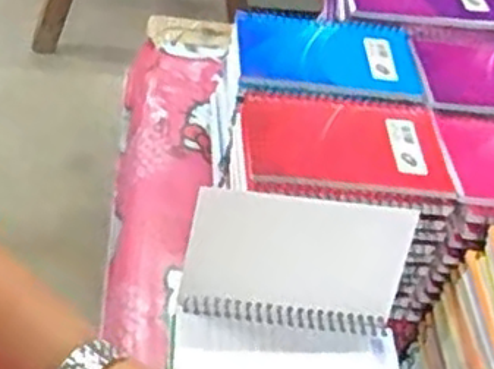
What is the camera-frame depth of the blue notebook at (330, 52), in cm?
62.8
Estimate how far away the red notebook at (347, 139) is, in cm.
56.1
